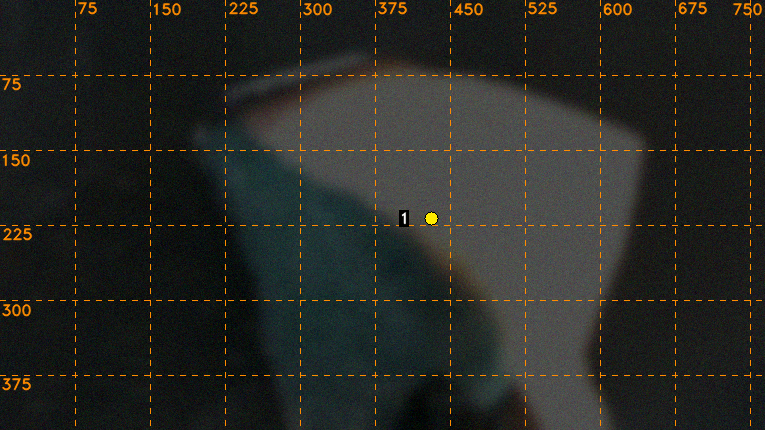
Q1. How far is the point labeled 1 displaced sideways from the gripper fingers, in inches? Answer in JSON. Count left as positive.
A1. {"left_in": 0.2}

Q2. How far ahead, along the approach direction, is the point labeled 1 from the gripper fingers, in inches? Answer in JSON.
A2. {"estimate_in": 0.9}

